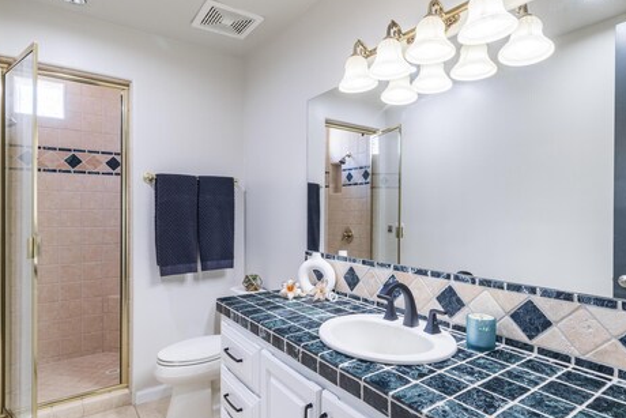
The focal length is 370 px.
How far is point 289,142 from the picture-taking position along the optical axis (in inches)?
93.5

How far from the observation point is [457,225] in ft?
4.59

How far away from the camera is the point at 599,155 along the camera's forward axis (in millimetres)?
1016

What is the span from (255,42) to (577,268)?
7.91 ft

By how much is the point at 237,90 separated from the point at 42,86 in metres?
1.30

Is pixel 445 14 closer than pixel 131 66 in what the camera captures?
Yes

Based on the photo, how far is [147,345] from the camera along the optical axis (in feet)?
8.27

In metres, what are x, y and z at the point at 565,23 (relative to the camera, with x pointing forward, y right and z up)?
(1.10, 0.76, 0.56)

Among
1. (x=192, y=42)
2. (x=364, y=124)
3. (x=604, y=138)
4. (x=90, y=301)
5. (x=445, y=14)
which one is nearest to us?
(x=604, y=138)

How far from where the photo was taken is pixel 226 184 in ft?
8.97

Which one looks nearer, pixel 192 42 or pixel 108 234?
pixel 192 42

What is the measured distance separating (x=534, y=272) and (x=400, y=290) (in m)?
0.47

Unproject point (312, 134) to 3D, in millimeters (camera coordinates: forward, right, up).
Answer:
(2169, 3, 430)

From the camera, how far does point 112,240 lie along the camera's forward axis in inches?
129

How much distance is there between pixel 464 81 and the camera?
1.37 metres

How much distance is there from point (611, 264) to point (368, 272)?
1.00 metres

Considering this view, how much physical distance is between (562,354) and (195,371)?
6.09ft

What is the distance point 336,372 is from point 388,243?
0.78 meters

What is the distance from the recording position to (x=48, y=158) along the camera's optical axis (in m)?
3.05

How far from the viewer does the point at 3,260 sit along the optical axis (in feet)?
7.12

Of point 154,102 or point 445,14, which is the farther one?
point 154,102

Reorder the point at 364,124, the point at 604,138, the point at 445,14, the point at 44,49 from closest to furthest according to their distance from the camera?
the point at 604,138 < the point at 445,14 < the point at 364,124 < the point at 44,49

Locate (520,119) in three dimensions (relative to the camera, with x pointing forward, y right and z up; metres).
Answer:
(1.21, 0.69, 0.30)
